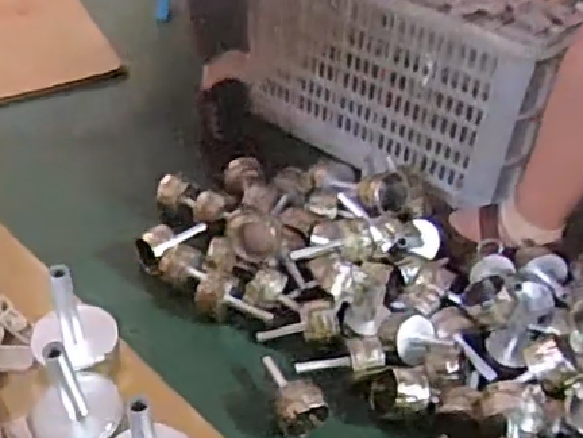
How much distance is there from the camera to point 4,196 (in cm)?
139.7

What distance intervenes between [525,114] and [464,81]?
9.9 centimetres

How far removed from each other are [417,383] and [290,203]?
397 mm

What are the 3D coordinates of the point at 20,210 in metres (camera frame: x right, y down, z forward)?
(-0.500, -0.016, 1.403)

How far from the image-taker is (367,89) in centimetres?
134.7

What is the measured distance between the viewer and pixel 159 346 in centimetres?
99.2

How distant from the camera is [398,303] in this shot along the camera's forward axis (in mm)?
1082

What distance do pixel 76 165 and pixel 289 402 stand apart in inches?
27.40

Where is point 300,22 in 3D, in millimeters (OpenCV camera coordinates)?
(4, -314, 1352)

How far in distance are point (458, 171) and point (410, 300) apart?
289 mm

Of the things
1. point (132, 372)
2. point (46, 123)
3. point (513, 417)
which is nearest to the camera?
point (132, 372)

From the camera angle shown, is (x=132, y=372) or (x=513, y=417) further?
(x=513, y=417)

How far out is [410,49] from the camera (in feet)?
4.112

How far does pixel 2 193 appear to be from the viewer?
1397 millimetres

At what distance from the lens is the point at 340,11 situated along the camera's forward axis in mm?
1295

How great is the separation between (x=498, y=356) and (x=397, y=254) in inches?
7.39

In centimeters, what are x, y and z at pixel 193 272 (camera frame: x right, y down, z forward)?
(-14.0, 7.6, 109.2)

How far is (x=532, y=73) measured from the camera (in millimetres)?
1139

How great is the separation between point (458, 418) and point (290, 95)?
2.337ft

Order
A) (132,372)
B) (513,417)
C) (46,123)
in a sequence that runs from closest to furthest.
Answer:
1. (132,372)
2. (513,417)
3. (46,123)

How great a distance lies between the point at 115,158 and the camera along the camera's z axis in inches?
55.34
